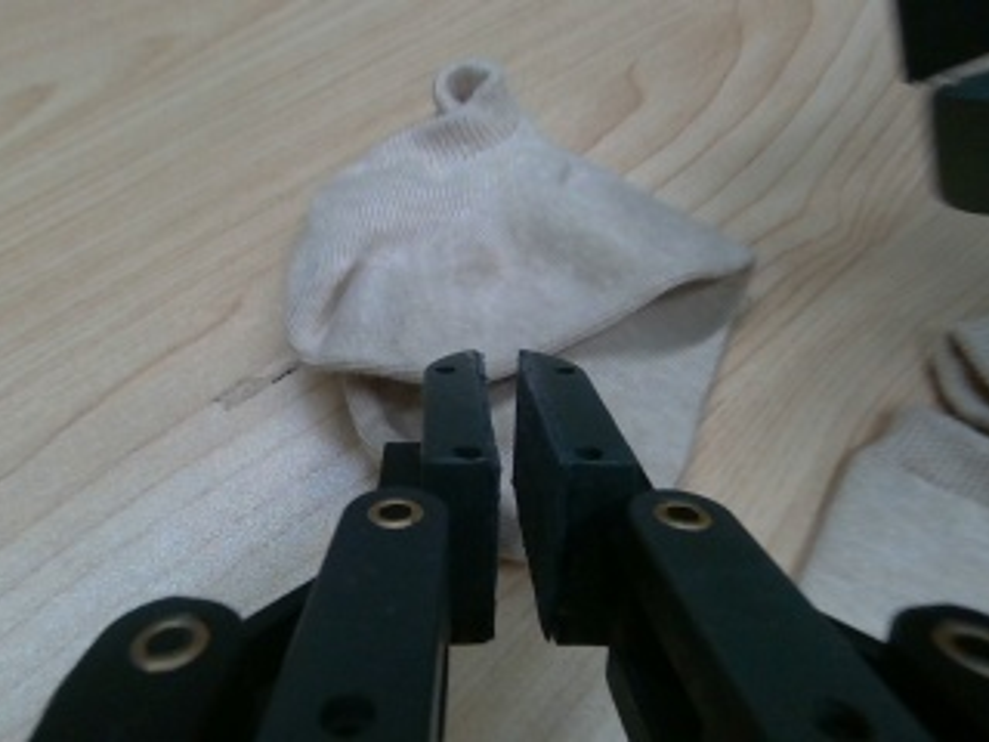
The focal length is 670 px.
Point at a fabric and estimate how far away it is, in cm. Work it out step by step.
Position in the image: (483, 245)
Endpoints: (331, 182), (687, 445)
Apparent span = sqrt((687 - 331)**2 + (445 - 182)**2) = 443 px
True span ~ 8.9 cm
Distance = focal length * true span / apparent span = 670 * 8.9 / 443 = 13.5 cm
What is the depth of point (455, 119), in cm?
14.4
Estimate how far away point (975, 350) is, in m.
0.14
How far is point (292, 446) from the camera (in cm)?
13.1
